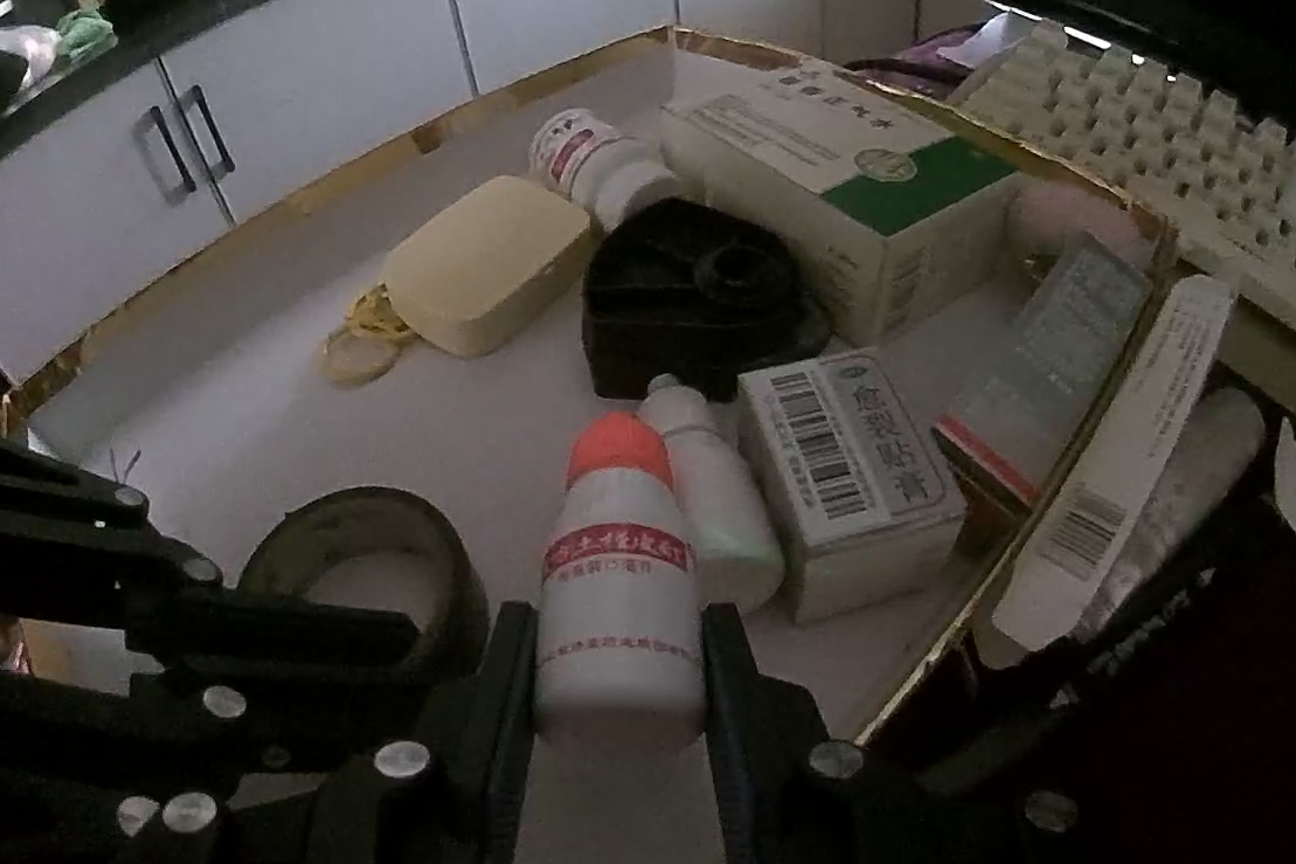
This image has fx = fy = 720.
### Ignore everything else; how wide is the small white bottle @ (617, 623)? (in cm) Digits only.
2.4

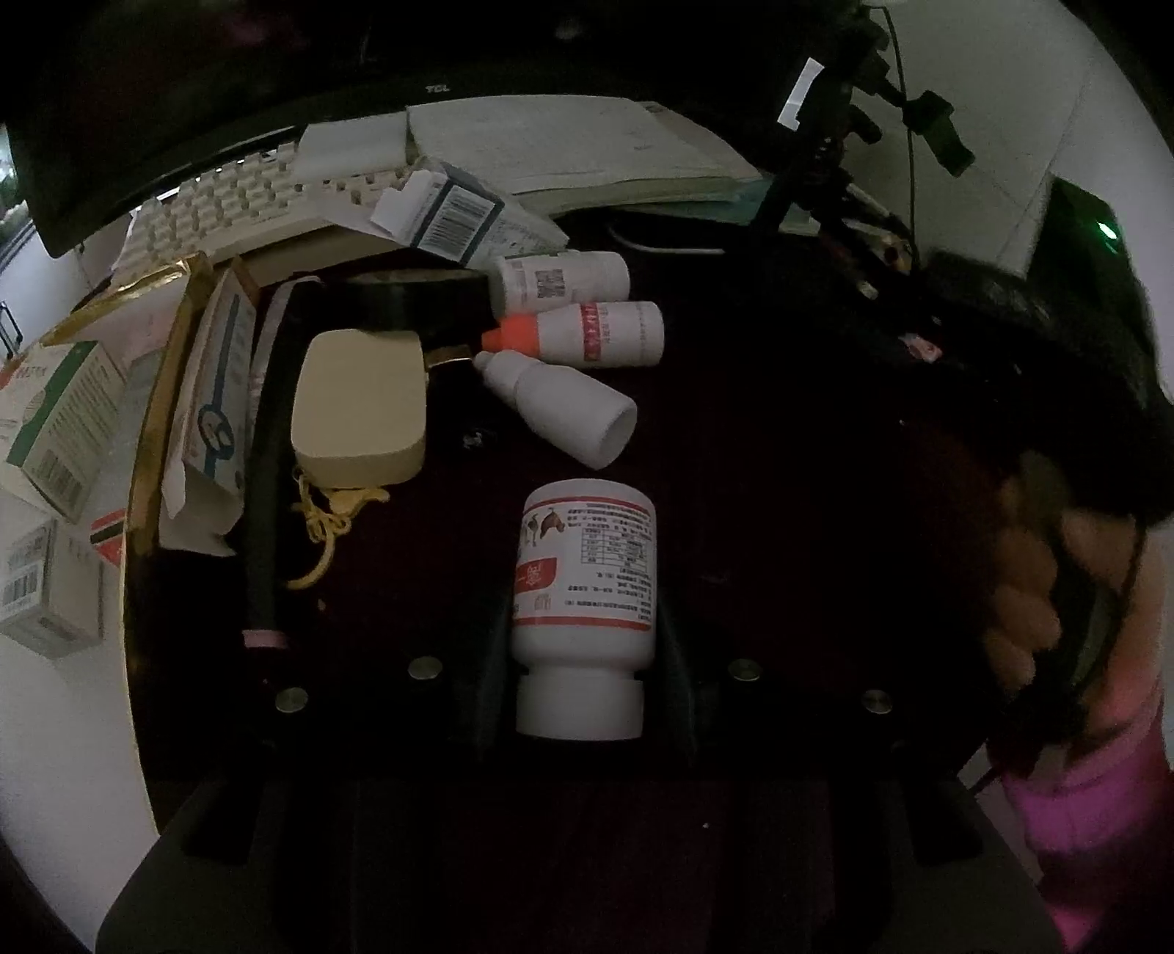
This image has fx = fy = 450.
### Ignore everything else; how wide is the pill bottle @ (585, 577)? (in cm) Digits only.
3.2

